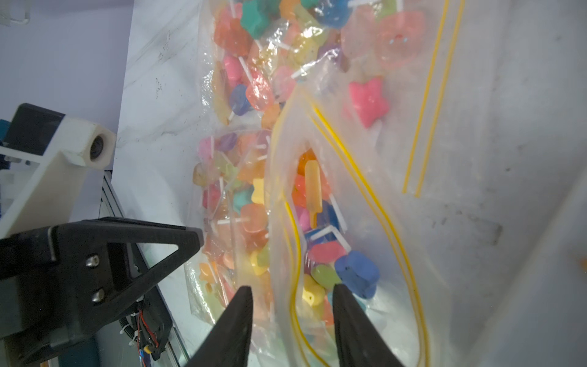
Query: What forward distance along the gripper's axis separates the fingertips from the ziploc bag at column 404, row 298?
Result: The remaining forward travel before the fingers are even with the ziploc bag at column 404, row 298 is 0.7 cm.
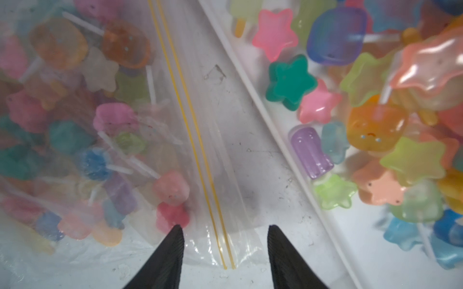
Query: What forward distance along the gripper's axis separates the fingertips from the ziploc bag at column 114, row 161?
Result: The remaining forward travel before the fingers are even with the ziploc bag at column 114, row 161 is 2.8 cm.
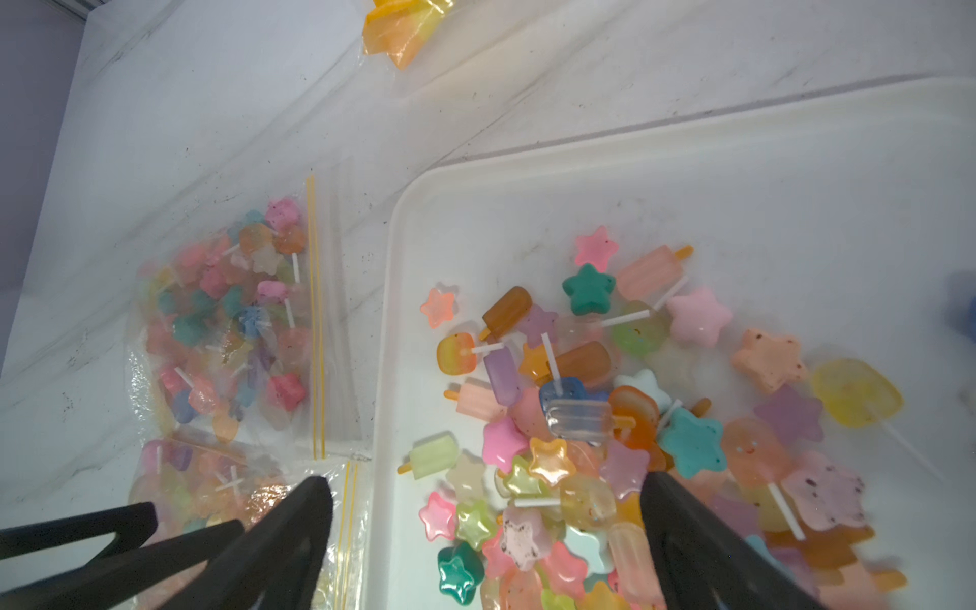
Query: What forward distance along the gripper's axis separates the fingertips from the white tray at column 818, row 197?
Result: The remaining forward travel before the fingers are even with the white tray at column 818, row 197 is 8.3 cm.
